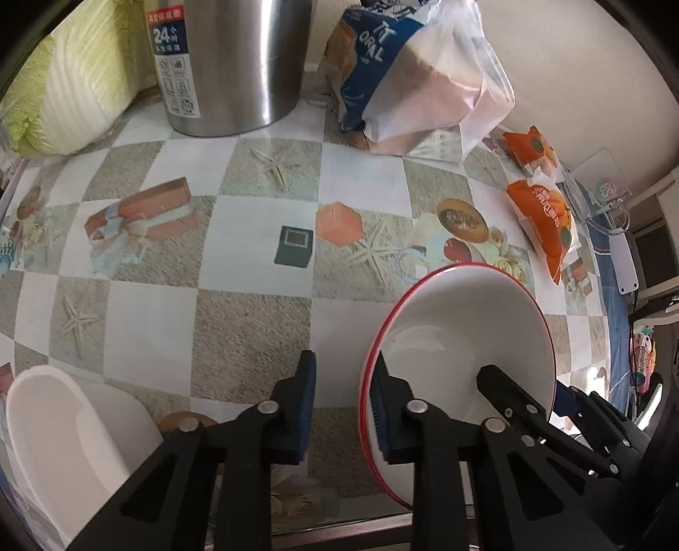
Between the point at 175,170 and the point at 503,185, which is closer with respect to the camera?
the point at 175,170

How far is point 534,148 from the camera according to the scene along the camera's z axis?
0.208 m

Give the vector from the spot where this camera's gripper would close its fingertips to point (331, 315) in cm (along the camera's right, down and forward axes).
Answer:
(-0.4, -2.1, 1.7)

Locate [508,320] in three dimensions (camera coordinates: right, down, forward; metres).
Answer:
(0.091, 0.015, 0.117)

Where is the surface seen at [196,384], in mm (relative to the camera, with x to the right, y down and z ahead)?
(-78, 51, 121)

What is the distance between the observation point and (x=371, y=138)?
15.9 centimetres

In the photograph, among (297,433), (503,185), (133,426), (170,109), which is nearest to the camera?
(297,433)

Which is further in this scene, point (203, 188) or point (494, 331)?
point (203, 188)

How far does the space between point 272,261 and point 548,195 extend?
25.3 centimetres

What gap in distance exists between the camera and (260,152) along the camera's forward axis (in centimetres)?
16.5

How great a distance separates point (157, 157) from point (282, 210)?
0.119 metres

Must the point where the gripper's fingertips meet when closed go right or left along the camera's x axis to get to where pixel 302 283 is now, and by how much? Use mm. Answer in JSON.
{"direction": "left", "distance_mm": 20}

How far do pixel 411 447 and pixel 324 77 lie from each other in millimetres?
288

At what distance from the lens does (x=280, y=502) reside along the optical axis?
11.2cm

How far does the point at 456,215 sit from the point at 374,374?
0.154 metres

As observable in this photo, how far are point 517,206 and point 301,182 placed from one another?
196mm

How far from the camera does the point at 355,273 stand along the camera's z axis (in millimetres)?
156

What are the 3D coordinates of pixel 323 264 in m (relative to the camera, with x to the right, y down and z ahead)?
(-0.009, -0.016, 0.153)

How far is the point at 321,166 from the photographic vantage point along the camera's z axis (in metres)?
0.171

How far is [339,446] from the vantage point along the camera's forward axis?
130mm

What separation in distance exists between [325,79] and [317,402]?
0.275m

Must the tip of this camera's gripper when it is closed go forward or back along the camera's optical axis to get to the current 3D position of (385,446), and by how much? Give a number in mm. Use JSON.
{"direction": "back", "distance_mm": 65}

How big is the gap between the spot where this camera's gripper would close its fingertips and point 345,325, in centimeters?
2.3

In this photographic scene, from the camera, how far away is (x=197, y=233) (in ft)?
0.463

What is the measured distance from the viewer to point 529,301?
0.104 meters

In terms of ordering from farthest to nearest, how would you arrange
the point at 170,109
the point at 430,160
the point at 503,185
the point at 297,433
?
the point at 503,185
the point at 430,160
the point at 170,109
the point at 297,433
